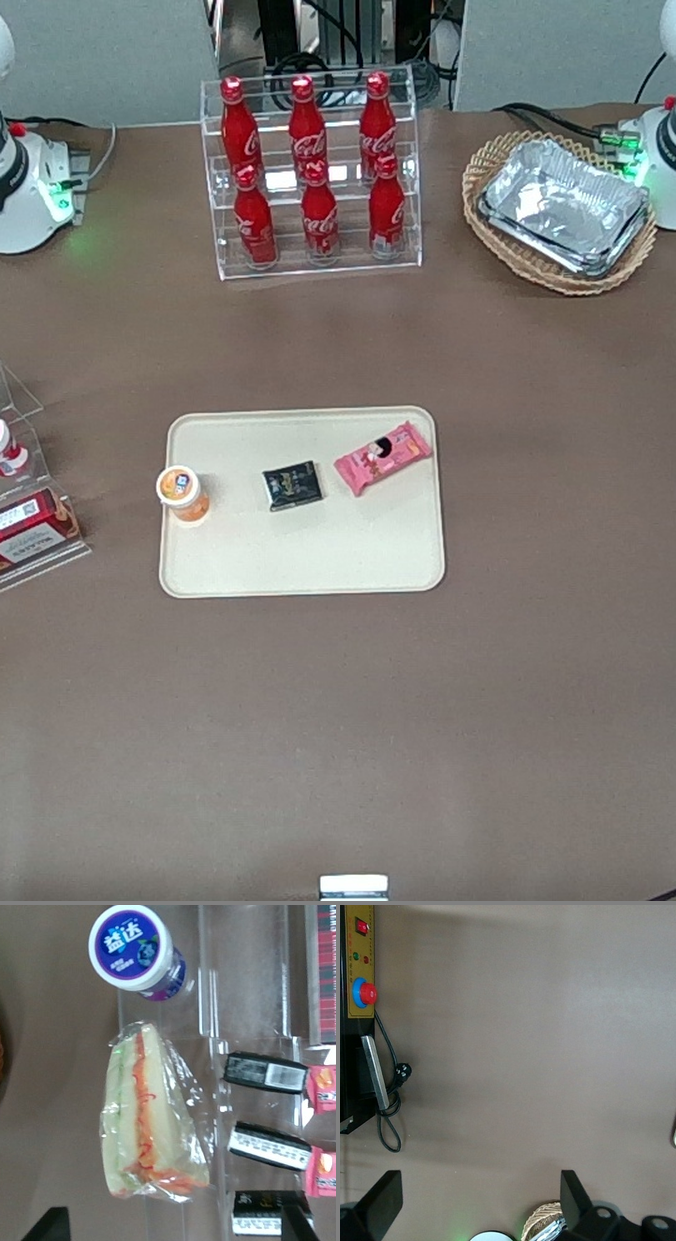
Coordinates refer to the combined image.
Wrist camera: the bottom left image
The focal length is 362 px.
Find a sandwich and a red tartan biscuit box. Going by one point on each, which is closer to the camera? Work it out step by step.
Sandwich: pixel (149, 1115), depth ≈ 25.1 cm
Red tartan biscuit box: pixel (333, 954), depth ≈ 33.5 cm
Comparison: 25.1 < 33.5
Answer: sandwich
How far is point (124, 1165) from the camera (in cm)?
23.0
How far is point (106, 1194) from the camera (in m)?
0.50
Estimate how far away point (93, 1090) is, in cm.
49.3
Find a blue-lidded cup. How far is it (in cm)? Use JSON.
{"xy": [133, 950], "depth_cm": 23.6}
